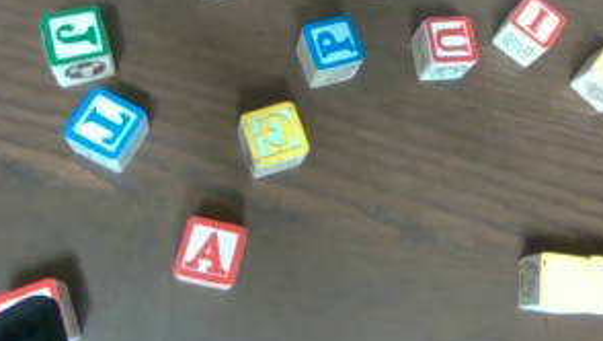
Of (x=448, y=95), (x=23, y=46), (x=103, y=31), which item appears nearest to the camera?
(x=103, y=31)

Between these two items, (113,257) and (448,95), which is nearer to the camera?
(113,257)

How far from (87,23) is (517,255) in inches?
10.99

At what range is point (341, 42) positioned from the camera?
1.251ft

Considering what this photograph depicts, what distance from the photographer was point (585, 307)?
1.203ft

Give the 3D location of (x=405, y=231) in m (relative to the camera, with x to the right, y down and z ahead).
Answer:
(0.062, 0.035, 0.394)

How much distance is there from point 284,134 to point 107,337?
0.135m

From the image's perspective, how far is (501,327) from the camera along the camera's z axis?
389mm

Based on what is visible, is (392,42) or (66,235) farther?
(392,42)

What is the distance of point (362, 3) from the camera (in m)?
0.423

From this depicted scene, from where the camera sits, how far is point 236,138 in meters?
0.392

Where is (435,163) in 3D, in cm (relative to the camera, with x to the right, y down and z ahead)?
(8.3, -0.4, 40.6)

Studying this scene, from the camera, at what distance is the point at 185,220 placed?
37.8cm

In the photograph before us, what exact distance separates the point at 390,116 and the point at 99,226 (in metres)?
0.176

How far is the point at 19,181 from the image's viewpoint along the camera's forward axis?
1.220 ft

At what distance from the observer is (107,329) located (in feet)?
1.186

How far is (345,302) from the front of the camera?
380mm

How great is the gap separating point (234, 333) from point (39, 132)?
15.0cm

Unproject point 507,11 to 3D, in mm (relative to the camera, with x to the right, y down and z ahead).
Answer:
(142, -109, 437)

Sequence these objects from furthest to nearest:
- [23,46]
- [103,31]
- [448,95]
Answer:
[448,95] → [23,46] → [103,31]

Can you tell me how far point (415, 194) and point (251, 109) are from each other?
10.9 centimetres

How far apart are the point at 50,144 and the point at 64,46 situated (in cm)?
5.5

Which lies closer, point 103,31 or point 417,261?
point 103,31
